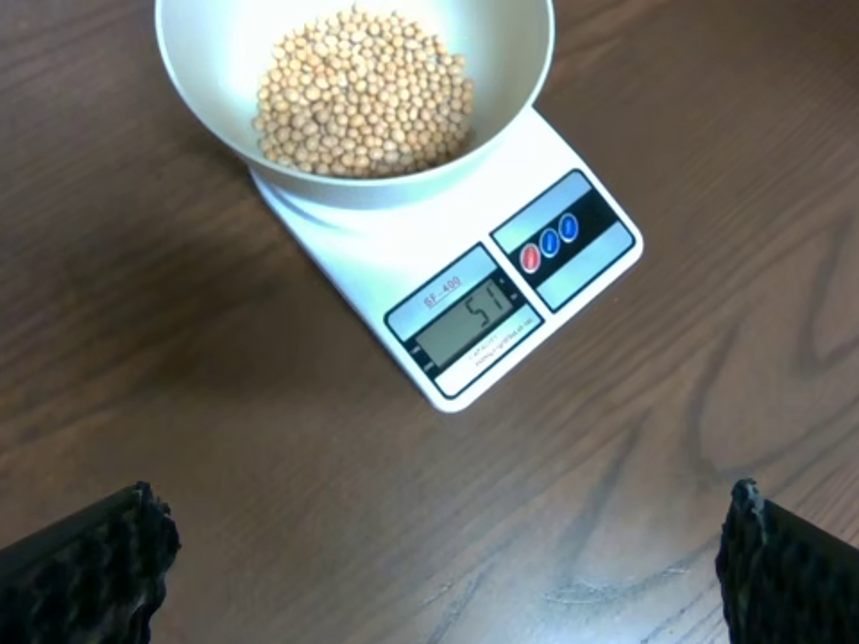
(1) How far forward until the jaws are level with the white bowl @ (219, 34)?
Solution: approx. 23.0cm
(2) How far forward until the jaws are level with the scale @ (469, 269)?
Solution: approx. 21.5cm
(3) In the wrist cam, what up/down offset separates the end effector's pointing axis from the white bowl @ (219, 34)?
Solution: 7.5cm up
(4) Does the white bowl @ (219, 34) lie on the left-hand or right-hand side of the gripper?
Solution: left
(5) How big is the sideways gap from the hand to the scale @ (469, 269), and which way?
Solution: 1.0cm to the right
